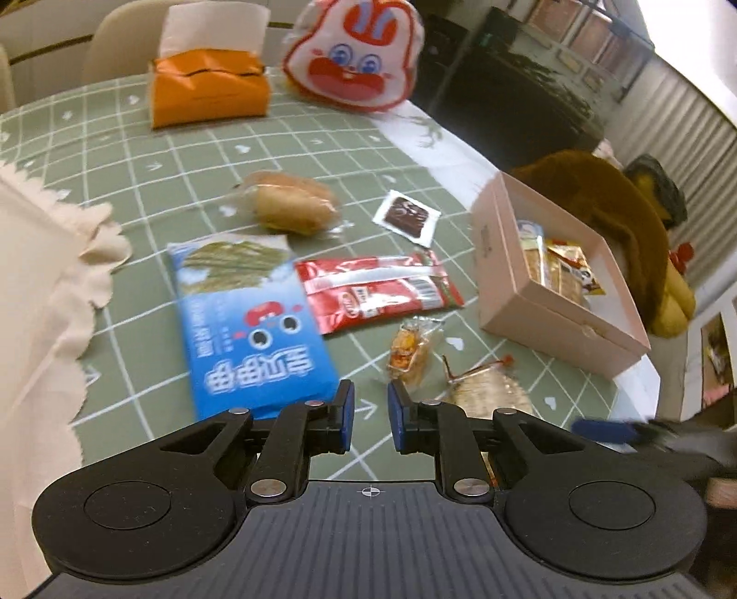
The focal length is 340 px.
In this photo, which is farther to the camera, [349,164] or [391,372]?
[349,164]

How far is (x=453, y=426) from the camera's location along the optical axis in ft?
0.287

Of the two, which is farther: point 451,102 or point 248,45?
point 451,102

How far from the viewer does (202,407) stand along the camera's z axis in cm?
16.8

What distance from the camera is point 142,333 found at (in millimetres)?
187

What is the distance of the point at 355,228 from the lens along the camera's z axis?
1.047ft

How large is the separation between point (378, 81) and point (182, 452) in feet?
1.783

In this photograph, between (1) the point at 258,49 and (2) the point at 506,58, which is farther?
(2) the point at 506,58

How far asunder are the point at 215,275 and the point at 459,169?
40.2cm

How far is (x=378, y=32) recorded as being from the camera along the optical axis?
1.284 feet

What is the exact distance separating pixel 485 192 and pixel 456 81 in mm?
2159

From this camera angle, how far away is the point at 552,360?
307 mm

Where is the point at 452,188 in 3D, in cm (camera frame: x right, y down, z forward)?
(11.3, -15.7, 43.7)

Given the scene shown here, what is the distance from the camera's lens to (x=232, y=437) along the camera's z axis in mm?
77

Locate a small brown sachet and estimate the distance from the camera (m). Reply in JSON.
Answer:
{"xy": [407, 217], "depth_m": 0.356}

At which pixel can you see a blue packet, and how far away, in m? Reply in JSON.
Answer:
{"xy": [248, 323], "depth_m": 0.205}

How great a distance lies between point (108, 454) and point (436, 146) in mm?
561

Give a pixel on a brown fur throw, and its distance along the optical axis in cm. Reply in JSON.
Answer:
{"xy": [599, 198], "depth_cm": 67.2}

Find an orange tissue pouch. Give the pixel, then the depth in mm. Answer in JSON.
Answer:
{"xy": [207, 88], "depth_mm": 309}

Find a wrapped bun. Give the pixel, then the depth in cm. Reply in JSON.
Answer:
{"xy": [292, 208], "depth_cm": 25.5}

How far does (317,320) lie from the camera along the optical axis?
0.238 meters

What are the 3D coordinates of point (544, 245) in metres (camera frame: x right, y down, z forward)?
(0.206, -0.070, 0.365)

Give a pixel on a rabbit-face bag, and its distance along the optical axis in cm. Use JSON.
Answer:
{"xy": [354, 55], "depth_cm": 41.1}
